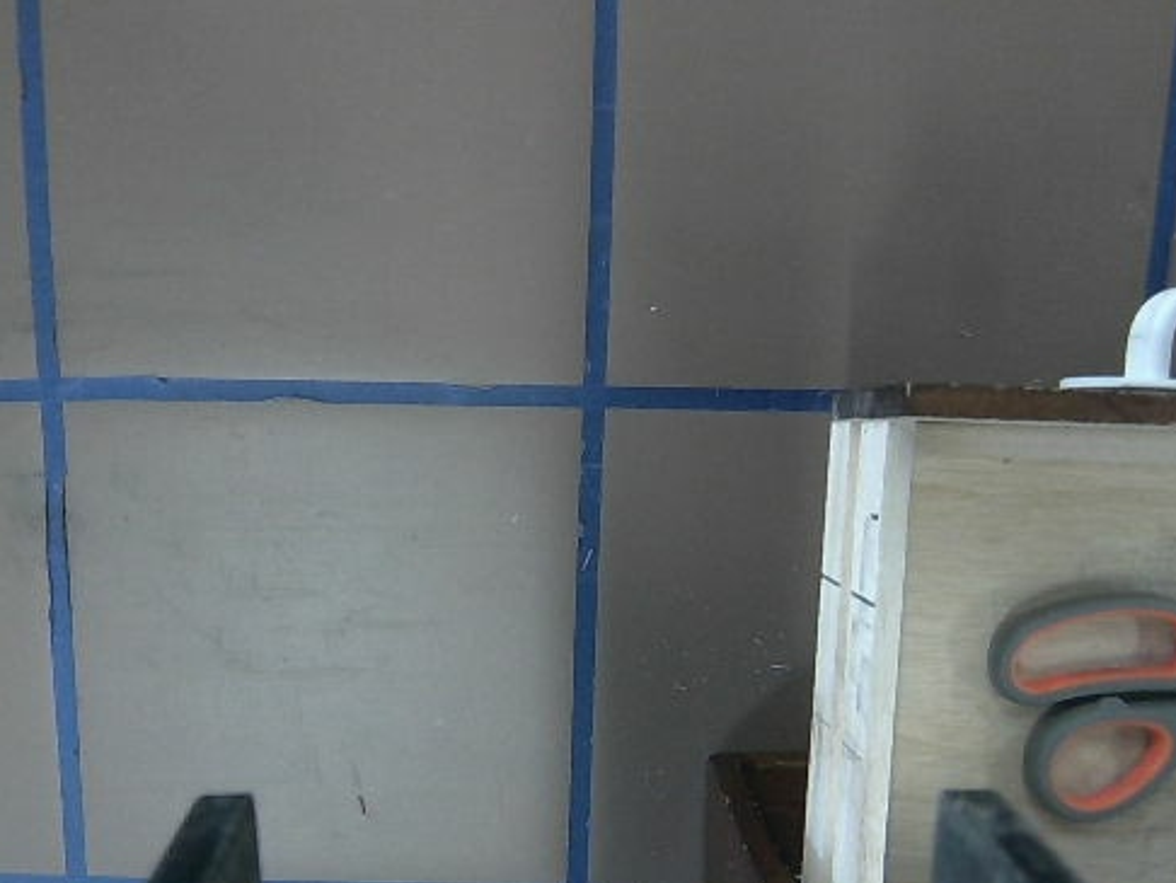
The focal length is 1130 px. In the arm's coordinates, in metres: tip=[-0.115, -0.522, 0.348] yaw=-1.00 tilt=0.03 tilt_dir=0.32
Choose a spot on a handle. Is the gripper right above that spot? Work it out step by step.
Handle: at (1150, 349)
Spot straight below the gripper: (553, 481)
Gap right in the picture: about 0.226 m
Gap up in the picture: about 0.054 m
Picture right, in the arm's axes = (cos(yaw), sin(yaw)) = (cos(-1.00), sin(-1.00)) = (0.540, -0.841)
Picture up, in the arm's axes = (-sin(yaw), cos(yaw)) = (0.841, 0.540)
Move = gap right * picture right + gap up * picture up = 0.226 * (0.540, -0.841) + 0.054 * (0.841, 0.540) = (0.167, -0.161) m
Target = tip + move = (-0.115, -0.522) + (0.167, -0.161) = (0.052, -0.683) m
Length of the move = sqrt(0.167^2 + (-0.161)^2) = 0.232 m
Lined up (within 0.02 m)? 0.232 >= 0.02, so no
